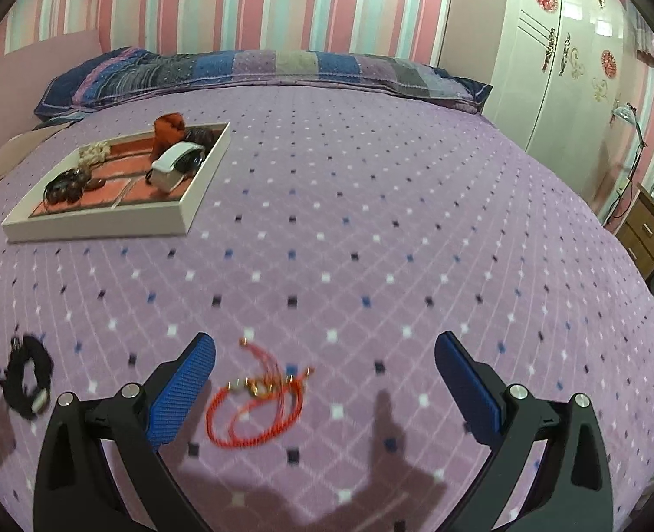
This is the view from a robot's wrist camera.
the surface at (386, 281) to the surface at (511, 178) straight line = 45.6cm
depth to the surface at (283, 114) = 50.6cm
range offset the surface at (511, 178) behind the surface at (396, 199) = 13.9cm
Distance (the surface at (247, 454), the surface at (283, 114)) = 58.2cm
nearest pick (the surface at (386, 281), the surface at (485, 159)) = the surface at (386, 281)
